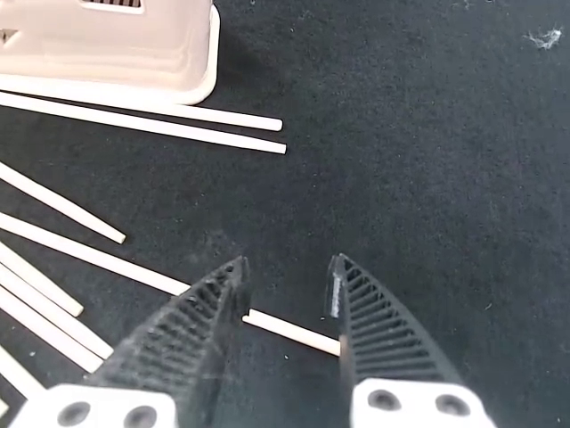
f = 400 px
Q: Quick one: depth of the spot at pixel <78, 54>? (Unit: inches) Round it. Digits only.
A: 7
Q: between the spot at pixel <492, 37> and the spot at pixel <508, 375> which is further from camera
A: spot at pixel <492, 37>
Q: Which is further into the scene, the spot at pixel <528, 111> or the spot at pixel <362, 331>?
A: spot at pixel <528, 111>
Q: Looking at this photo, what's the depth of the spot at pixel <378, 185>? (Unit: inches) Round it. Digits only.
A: 8
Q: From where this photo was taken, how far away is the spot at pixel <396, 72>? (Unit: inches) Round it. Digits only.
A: 9
